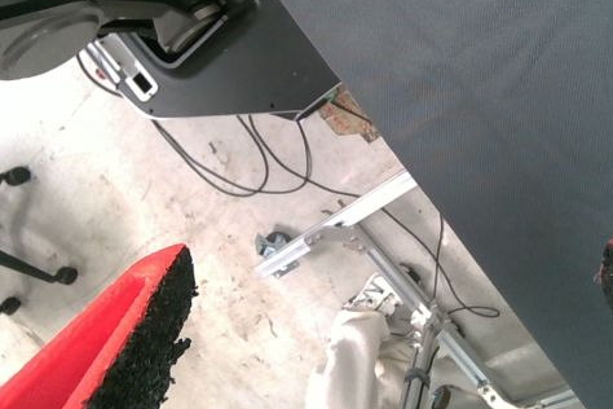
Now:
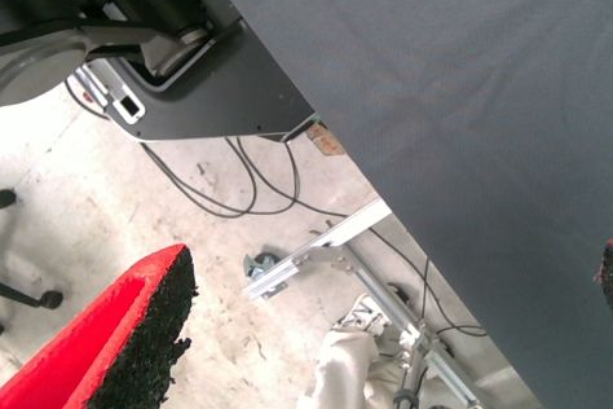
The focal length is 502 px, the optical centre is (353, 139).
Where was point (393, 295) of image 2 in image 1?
[405, 275]
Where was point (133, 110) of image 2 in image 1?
[146, 87]
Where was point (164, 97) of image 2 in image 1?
[177, 74]
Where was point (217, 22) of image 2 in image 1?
out of view
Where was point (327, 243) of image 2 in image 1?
[339, 223]
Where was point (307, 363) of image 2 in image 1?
[318, 340]
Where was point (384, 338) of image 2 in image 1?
[395, 317]
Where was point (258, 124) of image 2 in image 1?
[270, 102]
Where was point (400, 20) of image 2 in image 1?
out of view
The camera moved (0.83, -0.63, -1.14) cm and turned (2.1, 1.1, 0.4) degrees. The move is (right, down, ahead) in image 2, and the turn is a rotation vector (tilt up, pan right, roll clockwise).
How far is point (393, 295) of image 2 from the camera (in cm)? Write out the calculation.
Match in image 1: (405, 275)
Lens distortion: small
Corrected for the turn = (405, 275) rotated by (-2.1, -1.1, -0.4) degrees = (397, 294)
Shift in x = 397 − 393 = 4 px, too small to triangulate
Estimated depth ≈ 135.6 cm
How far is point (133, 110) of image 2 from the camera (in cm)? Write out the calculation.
Match in image 1: (146, 87)
Lens distortion: small
Corrected for the turn = (146, 87) rotated by (-2.1, -1.1, -0.4) degrees = (135, 107)
Shift in y = 107 − 110 = -3 px, too small to triangulate
Estimated depth ≈ 101.7 cm
